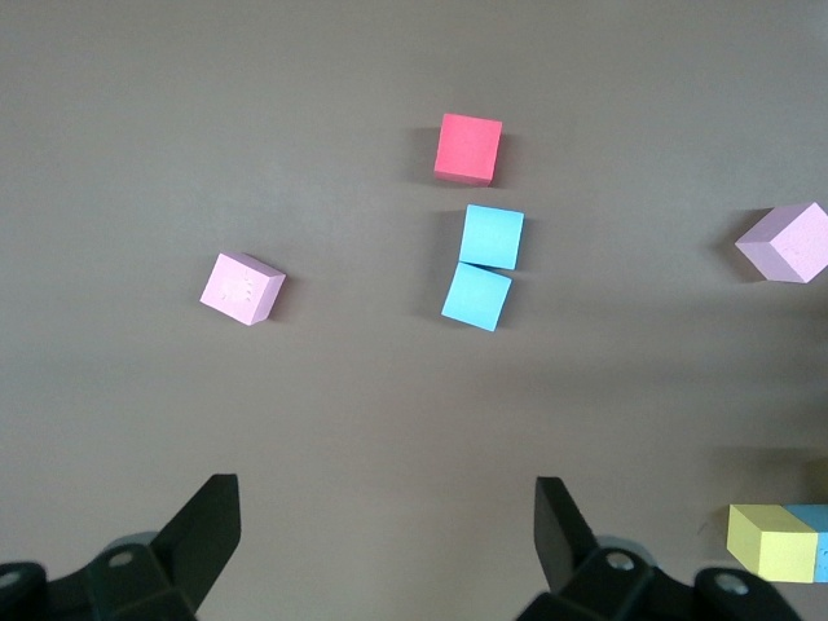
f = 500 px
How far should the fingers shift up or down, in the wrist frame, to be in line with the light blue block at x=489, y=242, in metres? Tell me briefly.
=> Approximately 0.107 m up.
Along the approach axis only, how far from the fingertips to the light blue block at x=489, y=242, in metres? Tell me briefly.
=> 0.379 m along the approach axis.
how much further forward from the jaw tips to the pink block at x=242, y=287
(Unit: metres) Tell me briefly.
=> 0.395 m forward.
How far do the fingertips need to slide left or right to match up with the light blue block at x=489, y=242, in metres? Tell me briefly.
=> Looks like 0.086 m right.
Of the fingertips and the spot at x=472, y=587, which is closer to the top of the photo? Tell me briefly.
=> The fingertips are nearer the top of the photo than the spot at x=472, y=587.
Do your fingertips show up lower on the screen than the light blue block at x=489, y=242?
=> Yes.
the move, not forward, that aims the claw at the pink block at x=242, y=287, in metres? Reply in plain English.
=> 0.184 m left and 0.059 m up to line up with the pink block at x=242, y=287.
